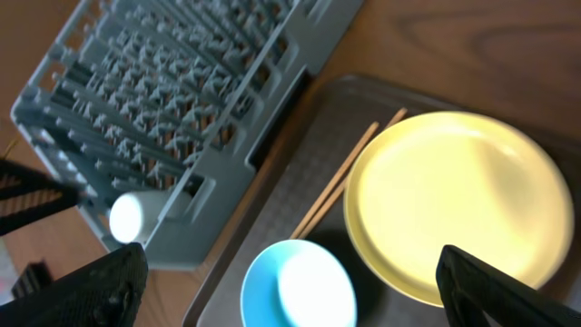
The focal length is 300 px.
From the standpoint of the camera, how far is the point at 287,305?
1.072ft

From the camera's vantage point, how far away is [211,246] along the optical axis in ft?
1.299

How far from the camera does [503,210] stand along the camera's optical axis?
271 millimetres

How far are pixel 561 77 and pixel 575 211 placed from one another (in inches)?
5.20

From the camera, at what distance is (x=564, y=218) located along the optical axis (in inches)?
9.49

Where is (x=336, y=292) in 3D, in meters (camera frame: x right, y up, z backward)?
(0.050, -0.136, -0.306)

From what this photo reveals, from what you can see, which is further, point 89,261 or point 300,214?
point 89,261

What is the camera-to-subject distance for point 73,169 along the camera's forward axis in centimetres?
46.8

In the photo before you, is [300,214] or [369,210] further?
[300,214]

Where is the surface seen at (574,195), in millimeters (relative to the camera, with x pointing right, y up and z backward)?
(249, -29, -255)

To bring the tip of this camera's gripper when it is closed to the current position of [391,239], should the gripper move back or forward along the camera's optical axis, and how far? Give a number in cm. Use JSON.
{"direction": "forward", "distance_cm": 20.9}

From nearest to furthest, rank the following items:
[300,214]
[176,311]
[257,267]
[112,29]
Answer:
[257,267] < [300,214] < [176,311] < [112,29]

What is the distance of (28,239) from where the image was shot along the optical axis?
585 mm

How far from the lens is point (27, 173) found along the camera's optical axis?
213 millimetres

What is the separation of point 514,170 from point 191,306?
0.392 m

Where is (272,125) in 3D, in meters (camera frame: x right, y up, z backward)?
(-0.020, 0.048, -0.387)

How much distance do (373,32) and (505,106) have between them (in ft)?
0.604

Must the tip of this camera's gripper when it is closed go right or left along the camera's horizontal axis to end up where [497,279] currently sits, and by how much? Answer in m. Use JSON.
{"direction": "right", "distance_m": 0.052}

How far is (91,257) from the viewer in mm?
493

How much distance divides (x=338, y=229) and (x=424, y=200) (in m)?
0.096

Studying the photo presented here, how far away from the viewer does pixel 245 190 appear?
1.302ft

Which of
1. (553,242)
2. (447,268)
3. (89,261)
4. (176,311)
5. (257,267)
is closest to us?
(447,268)

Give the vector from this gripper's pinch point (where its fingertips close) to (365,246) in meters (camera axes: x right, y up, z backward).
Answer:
(0.080, -0.052, -0.209)

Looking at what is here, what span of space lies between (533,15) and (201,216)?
0.434m

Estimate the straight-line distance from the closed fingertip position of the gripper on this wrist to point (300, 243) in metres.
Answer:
0.210

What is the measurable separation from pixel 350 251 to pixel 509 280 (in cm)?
25.6

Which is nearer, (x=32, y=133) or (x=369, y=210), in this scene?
(x=369, y=210)
